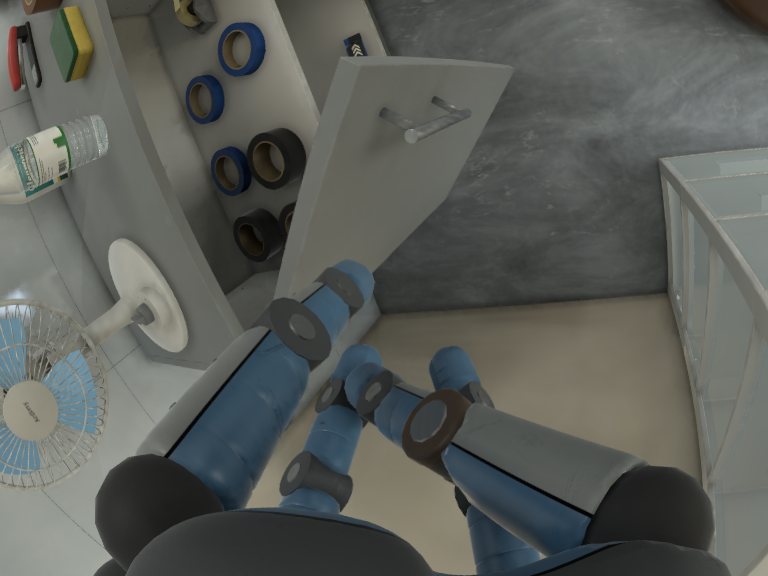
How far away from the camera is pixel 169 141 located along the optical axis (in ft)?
2.489

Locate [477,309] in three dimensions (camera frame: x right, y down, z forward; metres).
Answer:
(0.308, 0.071, 1.242)

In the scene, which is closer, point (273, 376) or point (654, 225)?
point (273, 376)

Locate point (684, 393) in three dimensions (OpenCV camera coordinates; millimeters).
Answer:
(628, 220, 612)

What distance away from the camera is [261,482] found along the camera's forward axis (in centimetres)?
85.0

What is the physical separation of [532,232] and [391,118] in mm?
844

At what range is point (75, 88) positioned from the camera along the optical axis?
1.253ft

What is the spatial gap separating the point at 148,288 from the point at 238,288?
16.36 inches

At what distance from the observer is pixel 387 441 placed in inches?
33.68

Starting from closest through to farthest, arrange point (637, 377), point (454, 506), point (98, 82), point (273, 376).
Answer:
point (273, 376)
point (98, 82)
point (454, 506)
point (637, 377)

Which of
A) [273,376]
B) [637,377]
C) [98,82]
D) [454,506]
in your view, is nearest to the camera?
[273,376]

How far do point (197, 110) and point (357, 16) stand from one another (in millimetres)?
470

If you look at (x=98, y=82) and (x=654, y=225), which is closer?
(x=98, y=82)

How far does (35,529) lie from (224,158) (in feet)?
2.976

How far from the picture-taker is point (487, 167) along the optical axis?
995mm

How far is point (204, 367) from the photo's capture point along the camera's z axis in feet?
1.880

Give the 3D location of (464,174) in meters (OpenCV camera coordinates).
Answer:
(0.226, -0.319, 1.036)

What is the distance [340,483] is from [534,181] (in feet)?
3.241

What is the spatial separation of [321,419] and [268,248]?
27.89 inches

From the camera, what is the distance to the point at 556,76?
0.782m

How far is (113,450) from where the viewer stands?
0.608 meters

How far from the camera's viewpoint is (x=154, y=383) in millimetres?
717

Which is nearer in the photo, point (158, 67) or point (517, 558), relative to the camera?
point (517, 558)
